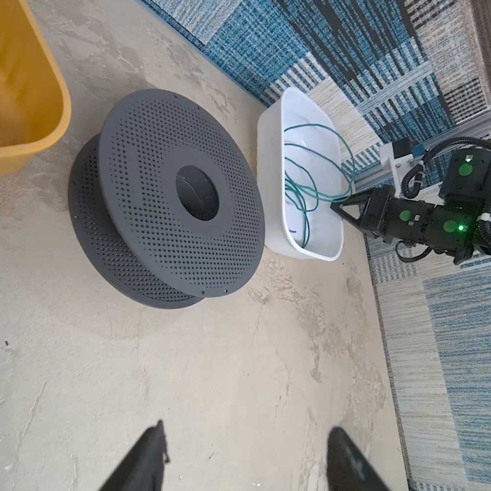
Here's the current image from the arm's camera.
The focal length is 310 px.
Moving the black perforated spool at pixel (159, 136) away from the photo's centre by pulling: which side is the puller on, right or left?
left
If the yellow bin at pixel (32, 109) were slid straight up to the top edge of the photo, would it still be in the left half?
yes
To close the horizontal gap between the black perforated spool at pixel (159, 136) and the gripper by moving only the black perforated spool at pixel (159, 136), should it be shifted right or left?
right
